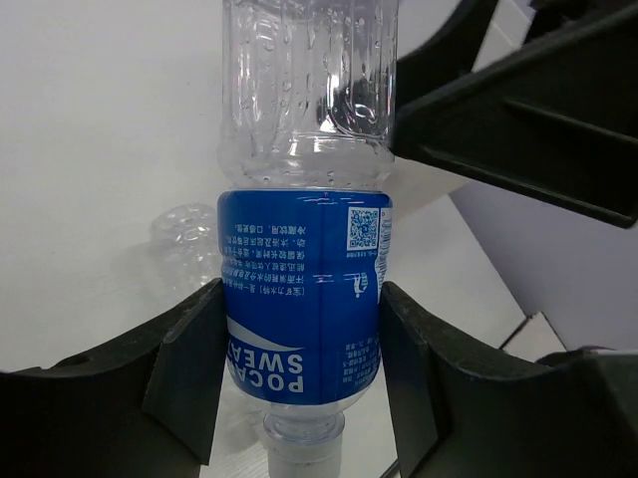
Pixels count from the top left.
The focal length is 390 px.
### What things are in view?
Plastic bottle, black gripper fingers, pale surface

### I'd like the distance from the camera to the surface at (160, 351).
8.2 cm

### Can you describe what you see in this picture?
My black gripper fingers are around an upside-down clear plastic Pocari Sweat bottle with a blue label, in front of a pale surface.

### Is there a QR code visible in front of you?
Yes, there is.

